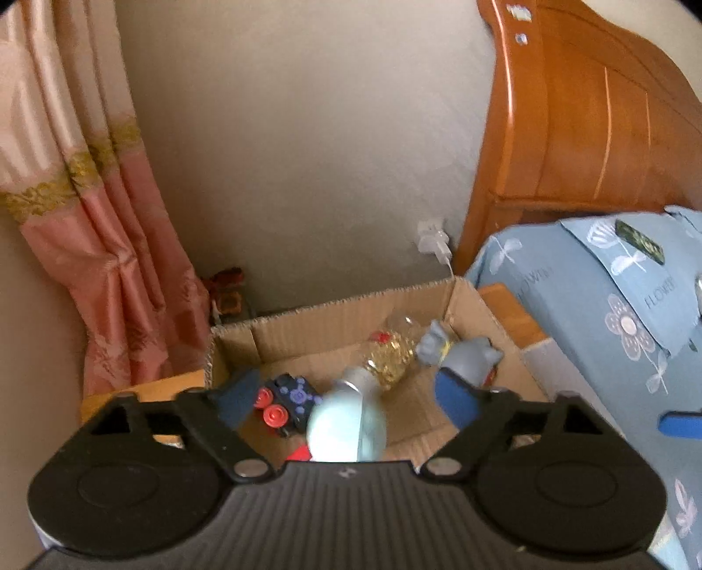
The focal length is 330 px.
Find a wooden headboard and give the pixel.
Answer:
(583, 113)

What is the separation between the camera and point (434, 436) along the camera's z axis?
0.261 m

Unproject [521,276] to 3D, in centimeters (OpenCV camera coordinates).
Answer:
(35.5, -3.6, 60.2)

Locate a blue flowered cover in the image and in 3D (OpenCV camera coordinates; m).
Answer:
(614, 315), at (0.548, 0.044, 0.504)

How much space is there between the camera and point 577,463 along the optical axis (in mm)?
52

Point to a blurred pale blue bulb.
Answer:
[347, 420]

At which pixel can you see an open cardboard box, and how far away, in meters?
(334, 324), 0.305 meters

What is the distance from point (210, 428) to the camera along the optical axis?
0.072 meters

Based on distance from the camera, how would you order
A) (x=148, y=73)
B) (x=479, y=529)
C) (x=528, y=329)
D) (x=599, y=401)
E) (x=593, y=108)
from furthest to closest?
1. (x=593, y=108)
2. (x=148, y=73)
3. (x=528, y=329)
4. (x=599, y=401)
5. (x=479, y=529)

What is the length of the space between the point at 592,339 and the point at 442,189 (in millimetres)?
544

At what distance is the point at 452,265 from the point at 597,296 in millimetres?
431

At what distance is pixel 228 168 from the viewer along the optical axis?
0.663m

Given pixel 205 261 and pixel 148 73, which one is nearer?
pixel 148 73

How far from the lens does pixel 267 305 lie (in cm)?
97.3

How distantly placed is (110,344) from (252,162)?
480mm

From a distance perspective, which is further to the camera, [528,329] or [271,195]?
[271,195]

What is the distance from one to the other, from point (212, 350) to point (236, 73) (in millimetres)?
573

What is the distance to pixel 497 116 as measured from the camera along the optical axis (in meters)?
0.560

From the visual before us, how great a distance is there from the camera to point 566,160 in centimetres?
59.6

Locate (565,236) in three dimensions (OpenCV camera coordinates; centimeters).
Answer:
(53.6, -14.1, 66.5)

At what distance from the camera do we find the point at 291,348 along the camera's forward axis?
12.11 inches
